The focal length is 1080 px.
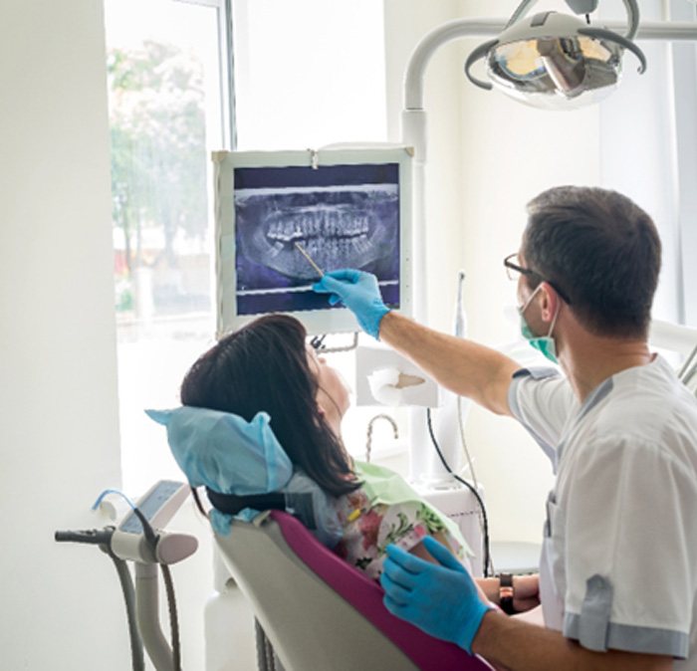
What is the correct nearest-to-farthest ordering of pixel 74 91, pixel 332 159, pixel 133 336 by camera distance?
pixel 332 159 < pixel 74 91 < pixel 133 336

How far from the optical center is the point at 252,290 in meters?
2.20

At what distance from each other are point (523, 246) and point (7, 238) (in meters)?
1.39

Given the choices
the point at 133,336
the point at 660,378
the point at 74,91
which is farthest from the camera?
the point at 133,336

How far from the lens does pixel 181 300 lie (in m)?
3.40

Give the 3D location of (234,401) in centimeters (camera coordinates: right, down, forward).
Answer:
(-18, 11, 173)

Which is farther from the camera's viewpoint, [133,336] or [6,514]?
[133,336]

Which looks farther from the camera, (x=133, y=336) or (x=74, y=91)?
(x=133, y=336)

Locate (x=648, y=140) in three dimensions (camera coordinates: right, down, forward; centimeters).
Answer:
(90, -58, 324)

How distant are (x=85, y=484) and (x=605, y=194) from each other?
1654mm

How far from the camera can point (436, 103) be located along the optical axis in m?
3.64

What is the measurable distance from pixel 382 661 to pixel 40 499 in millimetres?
1364

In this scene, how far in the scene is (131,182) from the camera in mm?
3238

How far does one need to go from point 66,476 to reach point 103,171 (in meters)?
0.78

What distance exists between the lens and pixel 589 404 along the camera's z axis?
1.60 m

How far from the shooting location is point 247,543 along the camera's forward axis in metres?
1.65

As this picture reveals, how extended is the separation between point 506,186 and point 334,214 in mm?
1487

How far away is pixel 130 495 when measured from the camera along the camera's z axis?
2957mm

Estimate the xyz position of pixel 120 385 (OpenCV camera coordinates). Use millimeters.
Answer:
(-693, 153, 3291)

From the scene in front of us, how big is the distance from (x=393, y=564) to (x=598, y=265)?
0.53 m

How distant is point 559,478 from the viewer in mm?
1607

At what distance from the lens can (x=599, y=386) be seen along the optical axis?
159 cm

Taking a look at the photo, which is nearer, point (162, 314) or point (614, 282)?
point (614, 282)
